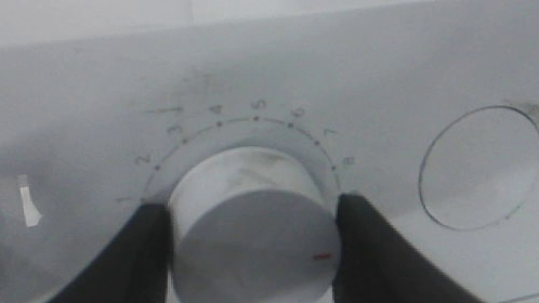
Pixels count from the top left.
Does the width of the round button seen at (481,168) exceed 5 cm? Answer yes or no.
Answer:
no
